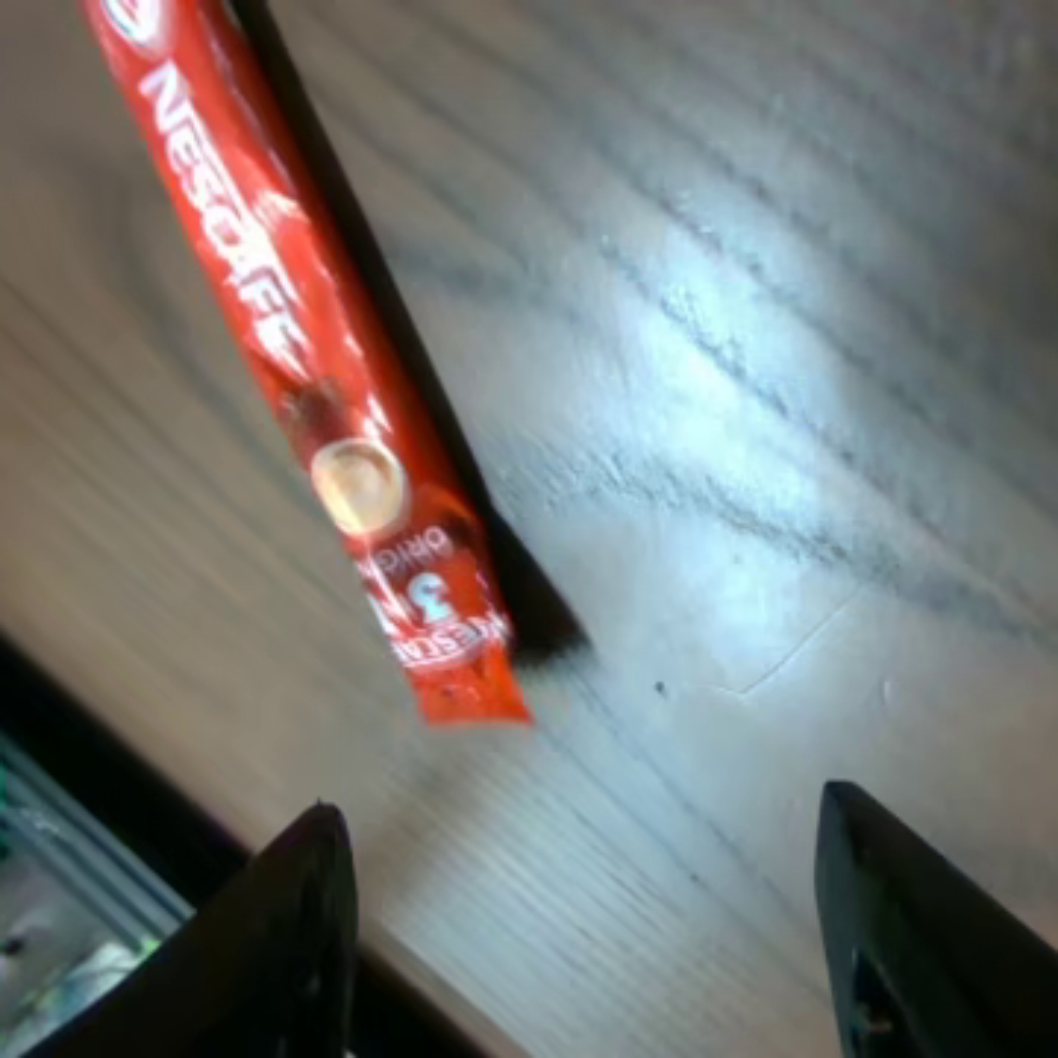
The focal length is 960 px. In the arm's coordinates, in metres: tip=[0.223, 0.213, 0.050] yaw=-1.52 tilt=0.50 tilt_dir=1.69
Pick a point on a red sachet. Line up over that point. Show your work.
Red sachet: pixel (292, 298)
Where the gripper would land: (767, 587)
Offset right in the picture ≈ -0.081 m
Offset up in the picture ≈ 0.036 m
Picture right, in the arm's axes = (cos(yaw), sin(yaw)) = (cos(-1.52), sin(-1.52)) = (0.051, -0.999)
Picture up, in the arm's axes = (-sin(yaw), cos(yaw)) = (0.999, 0.051)
Move = offset right · picture right + offset up · picture up = -0.081 · (0.051, -0.999) + 0.036 · (0.999, 0.051) = (0.032, 0.083) m
Goal = tip + move = (0.223, 0.213) + (0.032, 0.083) = (0.255, 0.296) m
Length of the move = √(0.032² + 0.083²) = 0.089 m
Lined up already (within 0.02 m)? 0.089 ≥ 0.02, so no
